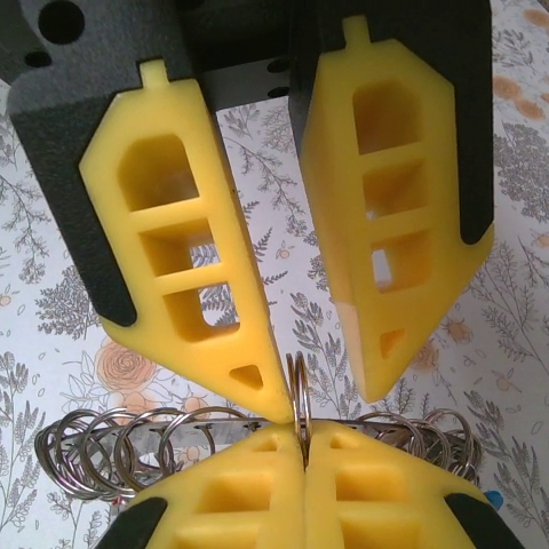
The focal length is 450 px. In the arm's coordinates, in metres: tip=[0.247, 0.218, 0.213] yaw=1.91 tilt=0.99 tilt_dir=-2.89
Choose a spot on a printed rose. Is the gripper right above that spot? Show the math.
Printed rose: pixel (124, 371)
Going straight down, the gripper lands at: (255, 511)
Offset right in the image ≈ -0.091 m
Offset up in the image ≈ 0.083 m
Image right, in the arm's axes = (cos(yaw), sin(yaw)) = (cos(1.91), sin(1.91)) = (-0.333, 0.943)
Image up, in the arm's axes = (-sin(yaw), cos(yaw)) = (-0.943, -0.333)
Move = offset right × image right + offset up × image up = -0.091 × (-0.333, 0.943) + 0.083 × (-0.943, -0.333) = (-0.048, -0.113) m
Target = tip + move = (0.247, 0.218) + (-0.048, -0.113) = (0.199, 0.105) m
Length of the move = √((-0.048)² + (-0.113)²) = 0.123 m
Lined up (within 0.02 m)? 0.123 ≥ 0.02, so no
